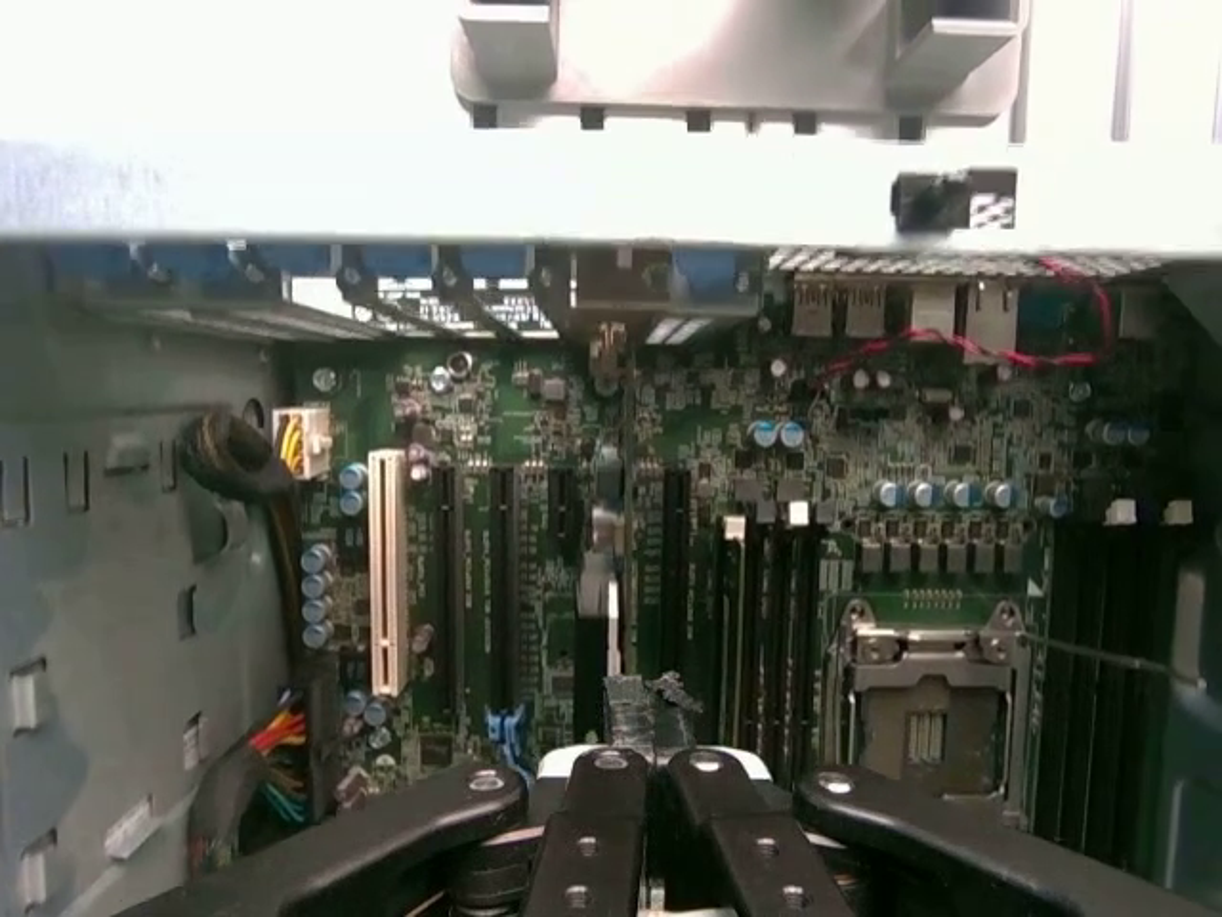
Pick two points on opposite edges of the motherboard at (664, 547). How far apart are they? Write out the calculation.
Real span ≈ 30.4 cm
Edge pixels: (306, 543), (1140, 553)
Span in pixels = √((1140 − 306)² + (553 − 543)²) = 834 px
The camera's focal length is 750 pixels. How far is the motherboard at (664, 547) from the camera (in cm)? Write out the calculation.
Distance = focal length × real span ÷ span in pixels = 750 × 30.4 ÷ 834 = 27.3 cm
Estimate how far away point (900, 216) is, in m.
0.12
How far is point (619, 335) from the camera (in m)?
0.19
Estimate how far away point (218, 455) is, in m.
0.21
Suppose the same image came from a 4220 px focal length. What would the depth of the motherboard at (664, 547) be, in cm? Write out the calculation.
Distance = focal length × real span ÷ span in pixels = 4220 × 30.4 ÷ 834 = 153.8 cm
